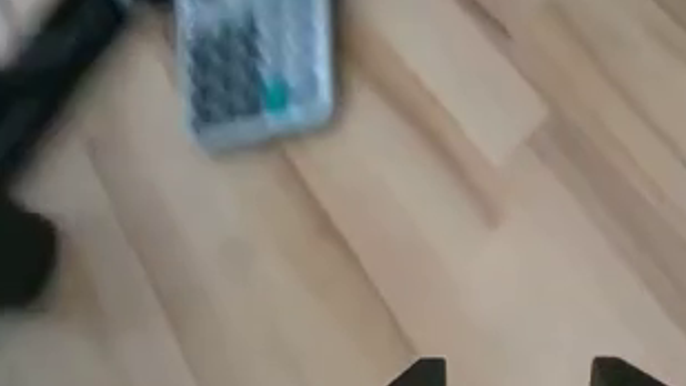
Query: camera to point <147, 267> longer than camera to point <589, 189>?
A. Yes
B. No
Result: A.
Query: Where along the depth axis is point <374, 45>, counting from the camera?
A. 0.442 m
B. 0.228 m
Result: A.
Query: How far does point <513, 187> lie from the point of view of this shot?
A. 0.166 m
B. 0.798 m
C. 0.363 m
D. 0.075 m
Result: C.
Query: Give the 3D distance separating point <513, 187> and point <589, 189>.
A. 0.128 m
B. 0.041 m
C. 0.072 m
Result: B.
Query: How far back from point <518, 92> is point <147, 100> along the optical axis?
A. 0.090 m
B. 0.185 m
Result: B.
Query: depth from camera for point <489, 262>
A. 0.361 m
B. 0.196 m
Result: A.
